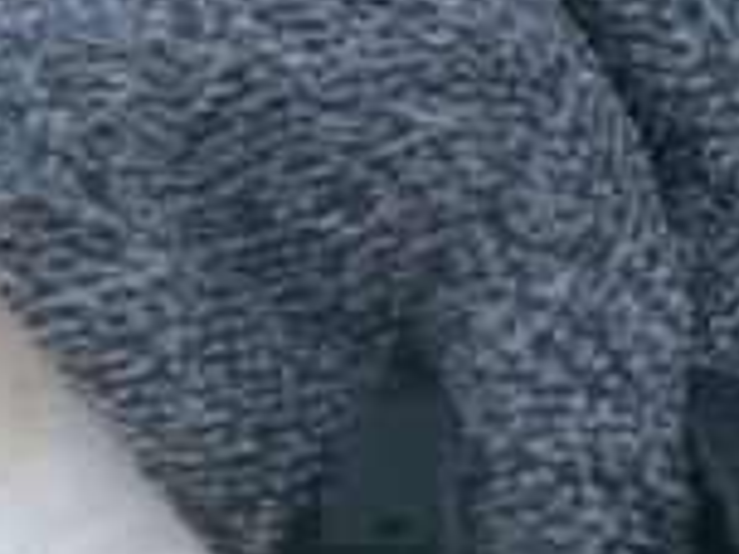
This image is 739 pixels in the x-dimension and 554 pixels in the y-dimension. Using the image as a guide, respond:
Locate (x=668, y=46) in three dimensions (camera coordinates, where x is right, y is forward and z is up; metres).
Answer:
(0.027, 0.097, 0.021)

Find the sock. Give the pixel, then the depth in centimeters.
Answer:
(498, 294), 8.8 centimeters

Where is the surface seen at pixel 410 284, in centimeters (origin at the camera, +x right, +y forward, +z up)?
(0.4, 9.0, -0.1)

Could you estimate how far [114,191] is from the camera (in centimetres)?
9.2

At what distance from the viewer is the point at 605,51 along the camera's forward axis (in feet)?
0.326

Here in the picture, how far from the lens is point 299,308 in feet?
0.308

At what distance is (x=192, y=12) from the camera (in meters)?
0.096

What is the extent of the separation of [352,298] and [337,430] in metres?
0.012

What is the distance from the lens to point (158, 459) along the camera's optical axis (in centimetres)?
9.3

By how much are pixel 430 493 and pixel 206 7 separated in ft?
0.157

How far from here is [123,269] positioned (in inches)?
3.56

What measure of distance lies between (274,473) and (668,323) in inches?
1.43

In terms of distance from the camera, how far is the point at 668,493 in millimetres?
79

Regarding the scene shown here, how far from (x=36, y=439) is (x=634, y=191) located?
0.075 m

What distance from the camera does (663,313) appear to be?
0.089 metres
